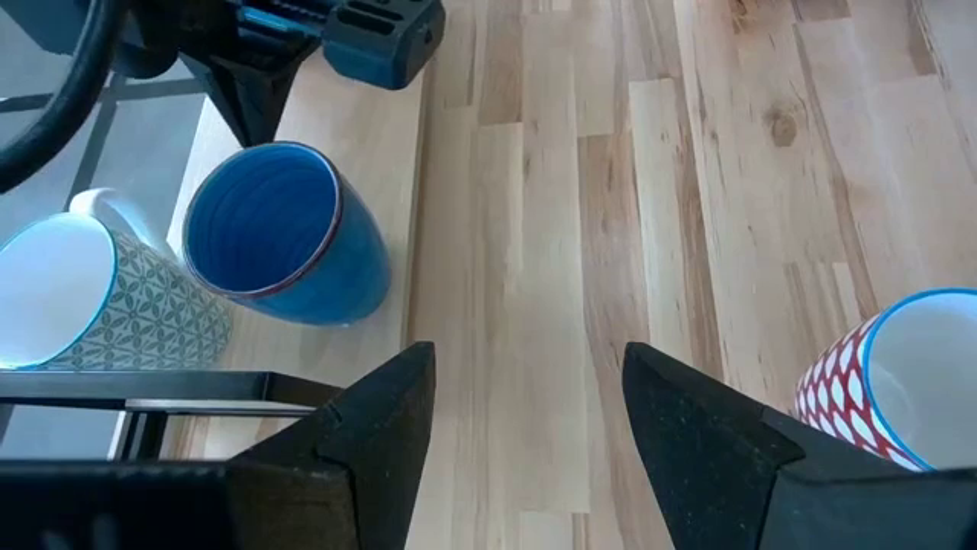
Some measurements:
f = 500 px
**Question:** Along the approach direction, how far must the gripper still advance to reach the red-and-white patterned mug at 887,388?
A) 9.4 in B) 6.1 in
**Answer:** B)

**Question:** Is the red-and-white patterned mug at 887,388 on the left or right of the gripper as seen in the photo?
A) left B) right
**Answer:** B)

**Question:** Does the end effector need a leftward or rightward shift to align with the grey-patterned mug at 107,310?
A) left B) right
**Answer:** A)

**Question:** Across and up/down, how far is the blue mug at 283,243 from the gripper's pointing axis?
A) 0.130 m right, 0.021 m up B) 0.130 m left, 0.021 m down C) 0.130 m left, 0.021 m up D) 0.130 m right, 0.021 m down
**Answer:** B)

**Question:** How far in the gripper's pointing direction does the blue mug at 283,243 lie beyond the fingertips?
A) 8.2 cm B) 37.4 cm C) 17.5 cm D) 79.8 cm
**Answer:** C)

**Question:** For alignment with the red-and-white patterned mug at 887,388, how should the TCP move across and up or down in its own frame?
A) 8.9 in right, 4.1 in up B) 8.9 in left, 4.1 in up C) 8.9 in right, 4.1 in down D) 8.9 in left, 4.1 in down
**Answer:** C)

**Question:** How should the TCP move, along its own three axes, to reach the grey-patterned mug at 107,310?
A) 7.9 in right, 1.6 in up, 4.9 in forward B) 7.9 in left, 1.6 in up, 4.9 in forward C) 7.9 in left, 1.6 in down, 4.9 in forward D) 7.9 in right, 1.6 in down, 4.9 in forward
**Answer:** C)

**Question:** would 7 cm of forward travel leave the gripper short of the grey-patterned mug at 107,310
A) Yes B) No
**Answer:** A)

